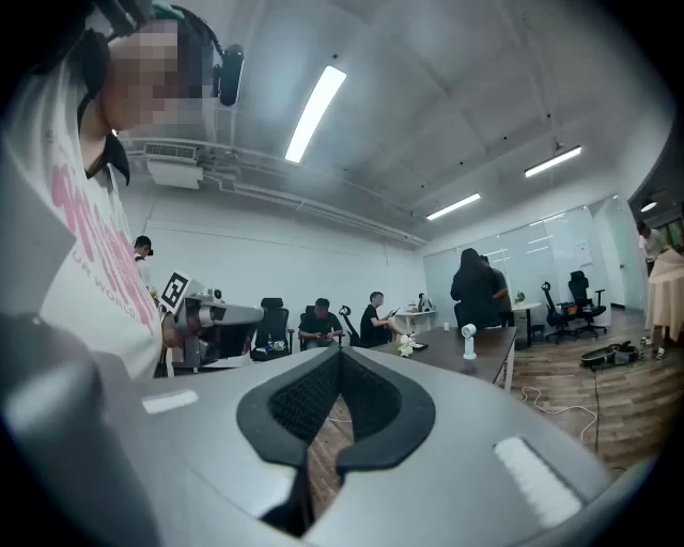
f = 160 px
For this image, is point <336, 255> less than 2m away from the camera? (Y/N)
N
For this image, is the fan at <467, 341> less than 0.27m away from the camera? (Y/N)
N
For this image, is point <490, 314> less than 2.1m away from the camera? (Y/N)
Y
